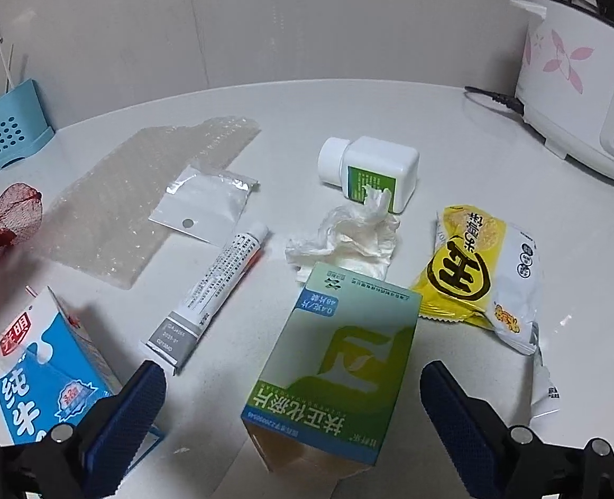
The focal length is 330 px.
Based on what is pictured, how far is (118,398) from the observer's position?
0.07m

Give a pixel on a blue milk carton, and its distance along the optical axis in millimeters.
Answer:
(45, 371), 113 millimeters

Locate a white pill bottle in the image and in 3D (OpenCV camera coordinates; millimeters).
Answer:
(373, 170), at (45, -53, 213)

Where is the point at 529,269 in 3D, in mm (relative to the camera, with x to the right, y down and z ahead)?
(142, 9, 173)

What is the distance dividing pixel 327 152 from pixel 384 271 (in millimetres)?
98

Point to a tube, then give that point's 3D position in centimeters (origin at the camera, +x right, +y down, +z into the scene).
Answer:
[214, 292], at (-5.2, 2.4, 17.7)

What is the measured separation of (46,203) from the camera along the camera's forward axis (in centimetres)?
28.8

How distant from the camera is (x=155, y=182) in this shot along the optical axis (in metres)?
0.28

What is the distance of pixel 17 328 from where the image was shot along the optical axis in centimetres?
12.8

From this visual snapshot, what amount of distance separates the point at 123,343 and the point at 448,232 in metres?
0.21

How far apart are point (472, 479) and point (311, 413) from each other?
56 mm

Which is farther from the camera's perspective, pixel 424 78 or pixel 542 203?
pixel 424 78

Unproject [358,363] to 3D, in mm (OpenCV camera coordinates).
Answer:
(18, 39, 108)

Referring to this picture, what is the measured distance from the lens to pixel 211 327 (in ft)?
0.57

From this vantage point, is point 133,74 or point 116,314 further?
point 133,74

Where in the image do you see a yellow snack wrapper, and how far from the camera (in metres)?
[484, 271], 0.171 metres

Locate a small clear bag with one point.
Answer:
(203, 202)

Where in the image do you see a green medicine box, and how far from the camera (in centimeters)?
(333, 361), 11.0 centimeters

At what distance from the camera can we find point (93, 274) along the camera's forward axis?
0.678ft

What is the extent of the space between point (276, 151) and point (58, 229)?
0.23 metres

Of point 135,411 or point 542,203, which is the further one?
point 542,203

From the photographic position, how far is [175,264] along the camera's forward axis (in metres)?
0.21

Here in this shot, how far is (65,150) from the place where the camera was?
38.8 centimetres
